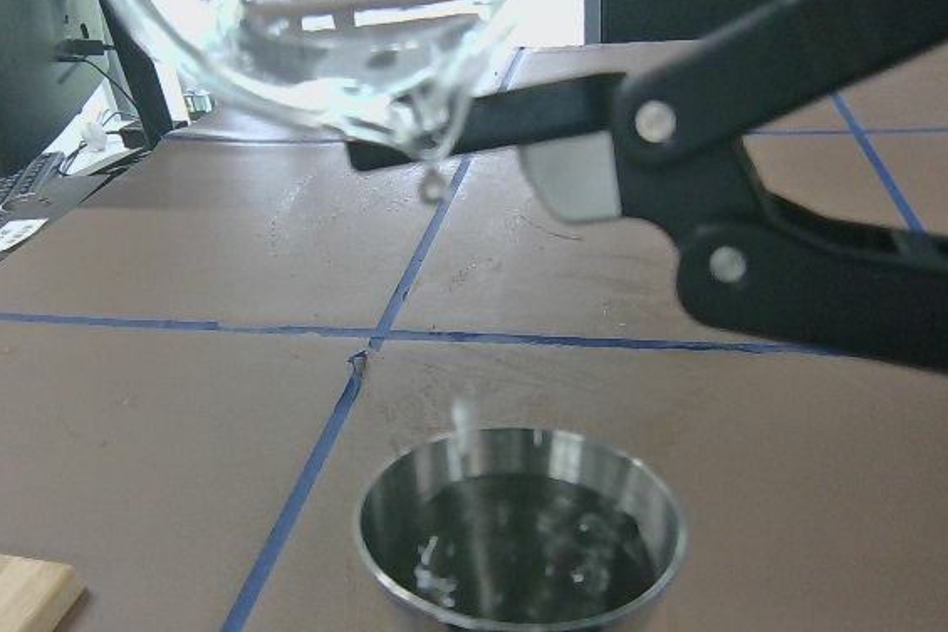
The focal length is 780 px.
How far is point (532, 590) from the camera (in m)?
0.15
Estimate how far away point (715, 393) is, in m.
0.48
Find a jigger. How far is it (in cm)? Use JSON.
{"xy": [524, 547], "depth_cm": 15.4}
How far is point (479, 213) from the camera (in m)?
0.72
